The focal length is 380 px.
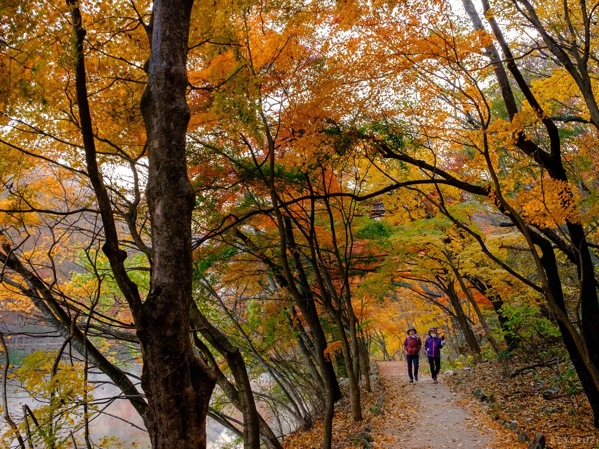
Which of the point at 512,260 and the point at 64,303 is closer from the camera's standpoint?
the point at 64,303

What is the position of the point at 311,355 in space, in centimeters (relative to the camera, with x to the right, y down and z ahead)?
(34, 373, 1090)

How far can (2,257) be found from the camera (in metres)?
4.18

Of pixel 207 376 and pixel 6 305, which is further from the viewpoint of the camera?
pixel 6 305

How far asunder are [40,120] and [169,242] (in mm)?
2742

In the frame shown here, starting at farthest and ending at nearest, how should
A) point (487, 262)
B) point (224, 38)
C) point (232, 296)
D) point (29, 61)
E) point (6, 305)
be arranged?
point (232, 296) → point (487, 262) → point (6, 305) → point (224, 38) → point (29, 61)

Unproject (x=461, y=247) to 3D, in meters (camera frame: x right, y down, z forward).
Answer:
(4.09, 0.57, 9.75)

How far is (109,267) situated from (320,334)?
7653 millimetres

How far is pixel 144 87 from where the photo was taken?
5.10 metres

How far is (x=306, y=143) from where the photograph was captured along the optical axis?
6103 millimetres

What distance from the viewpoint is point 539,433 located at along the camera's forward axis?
548 centimetres

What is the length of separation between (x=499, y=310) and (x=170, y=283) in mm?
11633

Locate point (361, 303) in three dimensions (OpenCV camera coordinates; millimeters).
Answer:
(1905, 2427, 11790)

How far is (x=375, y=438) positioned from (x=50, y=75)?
24.6ft

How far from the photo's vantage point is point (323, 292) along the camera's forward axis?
20.6ft

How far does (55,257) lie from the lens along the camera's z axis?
375 inches

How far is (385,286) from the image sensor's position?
9.06 metres

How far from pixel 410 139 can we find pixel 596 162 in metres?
9.67

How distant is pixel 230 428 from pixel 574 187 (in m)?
6.84

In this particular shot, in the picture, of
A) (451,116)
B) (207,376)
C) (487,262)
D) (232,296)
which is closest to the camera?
(207,376)

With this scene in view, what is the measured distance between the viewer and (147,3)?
4.63 meters

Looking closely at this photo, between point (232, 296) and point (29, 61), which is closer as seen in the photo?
point (29, 61)

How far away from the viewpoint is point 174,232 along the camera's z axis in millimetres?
2313
